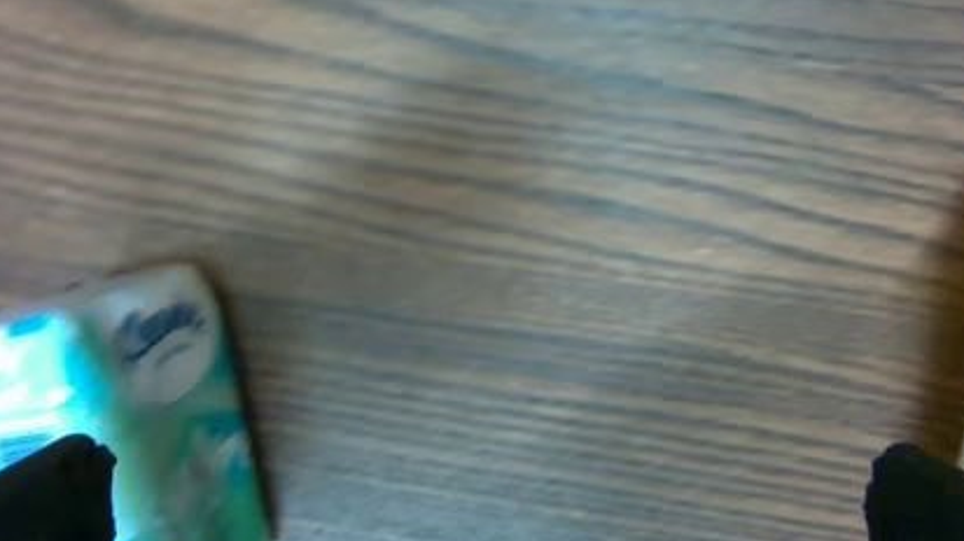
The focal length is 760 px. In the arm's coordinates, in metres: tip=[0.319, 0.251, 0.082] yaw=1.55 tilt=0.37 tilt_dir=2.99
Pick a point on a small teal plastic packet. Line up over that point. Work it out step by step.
Small teal plastic packet: pixel (101, 364)
Spot straight below the gripper: (490, 322)
Offset right in the picture ≈ -0.070 m
Offset up in the picture ≈ 0.003 m
Picture right, in the arm's axes = (cos(yaw), sin(yaw)) = (cos(1.55), sin(1.55)) = (0.021, 1.000)
Picture up, in the arm's axes = (-sin(yaw), cos(yaw)) = (-1.000, 0.021)
Move = offset right × picture right + offset up × picture up = -0.070 × (0.021, 1.000) + 0.003 × (-1.000, 0.021) = (-0.004, -0.070) m
Goal = tip + move = (0.319, 0.251) + (-0.004, -0.070) = (0.315, 0.181) m
Distance to move = √((-0.004)² + (-0.070)²) = 0.070 m
Lined up before the move (within 0.02 m)? 0.070 ≥ 0.02, so no
